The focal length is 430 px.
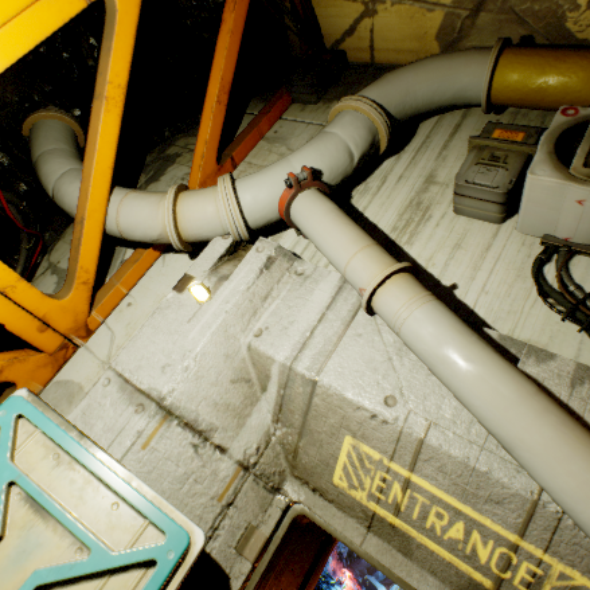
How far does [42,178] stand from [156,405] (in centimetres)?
279

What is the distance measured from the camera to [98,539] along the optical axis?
96.0 inches

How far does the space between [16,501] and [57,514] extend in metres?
0.28

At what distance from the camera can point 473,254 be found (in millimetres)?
3576

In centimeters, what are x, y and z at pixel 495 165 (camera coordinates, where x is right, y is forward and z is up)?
(161, 351, 105)

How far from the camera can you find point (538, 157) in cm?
315

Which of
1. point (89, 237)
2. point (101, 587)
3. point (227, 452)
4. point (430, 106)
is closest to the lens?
point (101, 587)

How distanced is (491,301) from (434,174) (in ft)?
4.83

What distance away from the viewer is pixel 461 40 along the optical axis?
456cm

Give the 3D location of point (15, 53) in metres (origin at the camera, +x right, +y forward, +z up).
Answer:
(-1.94, 2.79, 1.68)

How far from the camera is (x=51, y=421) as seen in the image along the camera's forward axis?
2.73 m

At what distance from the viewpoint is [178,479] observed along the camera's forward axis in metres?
3.03

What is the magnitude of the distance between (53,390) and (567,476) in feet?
13.0

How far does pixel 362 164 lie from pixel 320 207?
3.07ft

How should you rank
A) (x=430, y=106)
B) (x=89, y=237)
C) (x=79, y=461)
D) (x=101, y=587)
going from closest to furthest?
(x=101, y=587) < (x=79, y=461) < (x=89, y=237) < (x=430, y=106)

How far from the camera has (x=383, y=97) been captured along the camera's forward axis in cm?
397

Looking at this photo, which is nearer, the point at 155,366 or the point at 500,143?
the point at 155,366

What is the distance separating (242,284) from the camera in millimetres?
3475

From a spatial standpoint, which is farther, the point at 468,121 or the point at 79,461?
the point at 468,121

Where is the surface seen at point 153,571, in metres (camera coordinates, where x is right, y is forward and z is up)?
(-0.78, 2.41, -1.51)

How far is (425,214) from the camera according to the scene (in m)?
3.92

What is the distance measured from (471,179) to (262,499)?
2.93 metres

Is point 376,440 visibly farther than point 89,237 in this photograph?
No
